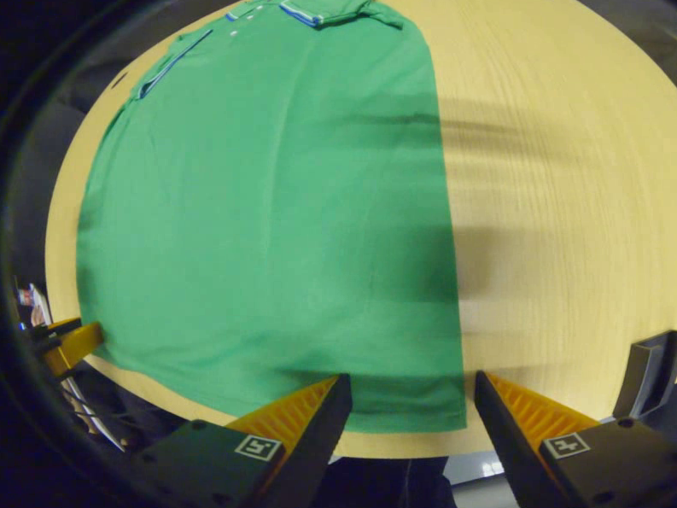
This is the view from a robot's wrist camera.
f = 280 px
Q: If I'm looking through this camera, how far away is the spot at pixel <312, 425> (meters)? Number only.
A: 0.091
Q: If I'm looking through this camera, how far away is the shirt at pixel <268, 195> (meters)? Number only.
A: 0.152
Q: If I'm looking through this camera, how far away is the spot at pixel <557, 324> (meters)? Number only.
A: 0.109
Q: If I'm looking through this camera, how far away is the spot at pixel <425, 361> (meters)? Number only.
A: 0.125
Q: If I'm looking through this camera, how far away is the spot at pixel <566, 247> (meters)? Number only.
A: 0.111
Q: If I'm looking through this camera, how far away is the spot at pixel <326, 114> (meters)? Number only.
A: 0.150
